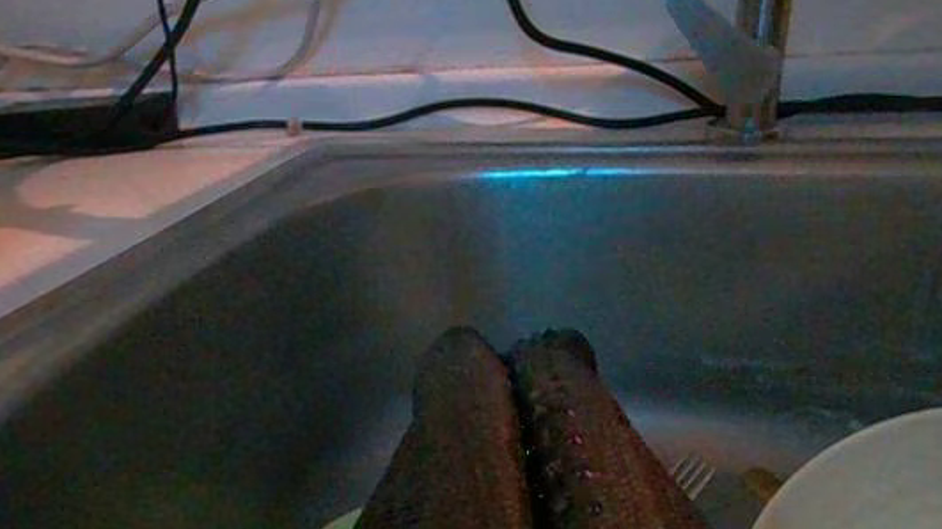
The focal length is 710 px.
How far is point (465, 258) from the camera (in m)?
0.430
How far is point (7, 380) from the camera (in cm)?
21.5
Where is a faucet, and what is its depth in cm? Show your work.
Pixel: (740, 54)
Edges: (676, 23), (788, 23)
Size in the image = 788 - 676 = 112 px
Physical size ≈ 5.7 cm
Distance from the camera = focal length * physical size / size in the image = 710 * 5.7 / 112 = 36.1 cm
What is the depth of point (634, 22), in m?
0.449
